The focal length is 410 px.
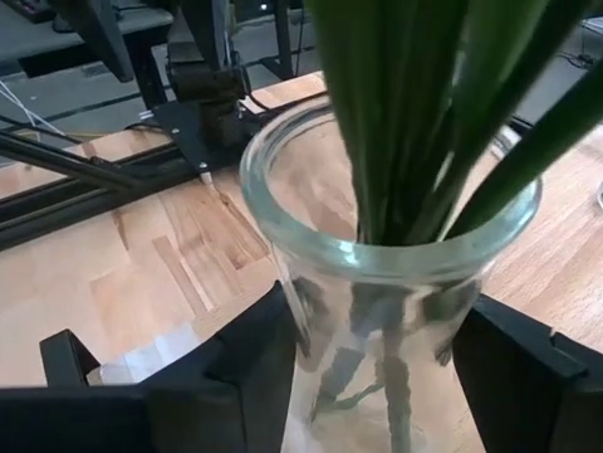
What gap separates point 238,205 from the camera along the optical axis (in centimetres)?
51.4

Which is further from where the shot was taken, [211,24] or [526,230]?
[211,24]

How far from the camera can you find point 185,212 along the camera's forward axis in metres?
0.513

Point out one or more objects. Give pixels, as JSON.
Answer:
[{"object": "vase", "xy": [388, 302]}]

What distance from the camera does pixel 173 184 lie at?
21.65 inches

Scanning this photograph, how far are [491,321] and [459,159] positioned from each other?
0.035 meters

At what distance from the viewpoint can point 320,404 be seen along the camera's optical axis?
0.099 meters

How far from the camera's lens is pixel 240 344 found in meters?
0.072

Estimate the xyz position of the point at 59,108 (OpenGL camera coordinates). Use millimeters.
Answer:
(-1395, 681, -2474)

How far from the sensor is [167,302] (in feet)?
1.378

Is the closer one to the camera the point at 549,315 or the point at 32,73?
the point at 549,315

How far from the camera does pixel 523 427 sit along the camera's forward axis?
6.6cm

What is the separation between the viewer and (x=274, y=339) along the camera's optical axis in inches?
3.08

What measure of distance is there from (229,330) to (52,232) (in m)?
0.511

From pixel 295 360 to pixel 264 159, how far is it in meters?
0.048

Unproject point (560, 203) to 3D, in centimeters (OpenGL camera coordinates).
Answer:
(17.4, 1.6, -25.6)

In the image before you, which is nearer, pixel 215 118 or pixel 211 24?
pixel 211 24

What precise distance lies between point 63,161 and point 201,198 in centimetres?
15.2
